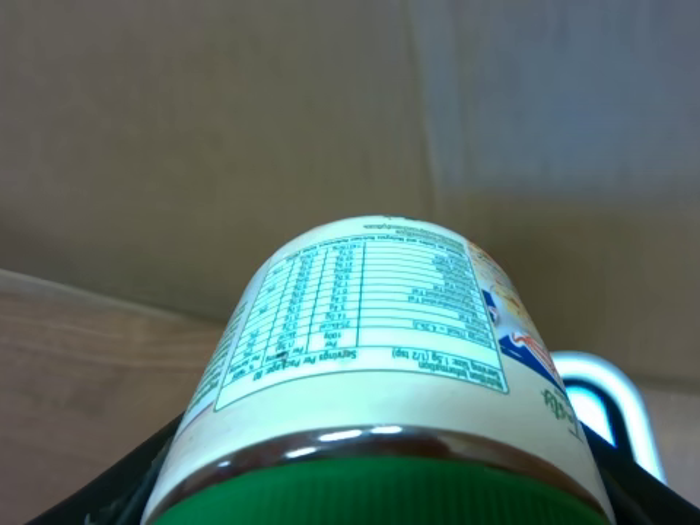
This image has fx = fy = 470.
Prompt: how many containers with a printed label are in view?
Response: Just one

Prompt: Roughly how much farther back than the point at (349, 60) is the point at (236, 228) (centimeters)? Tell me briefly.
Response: 10.3 centimeters.

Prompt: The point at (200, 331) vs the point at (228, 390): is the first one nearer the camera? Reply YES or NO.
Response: NO

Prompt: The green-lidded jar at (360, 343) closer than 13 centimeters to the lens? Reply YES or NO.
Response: YES

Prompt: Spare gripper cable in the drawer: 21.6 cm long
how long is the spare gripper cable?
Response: 21.6 cm

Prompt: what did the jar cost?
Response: Can't tell from the photo

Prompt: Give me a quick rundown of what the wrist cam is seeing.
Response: A jar with a green lid is close to the camera, its lid toward us and a nutrition table on its pale label appearing upside down. Dark gripper parts show on both sides of it, and a glowing white curved shape is at the right. Behind it are plain brownish surfaces, with a wood-like one at lower left.

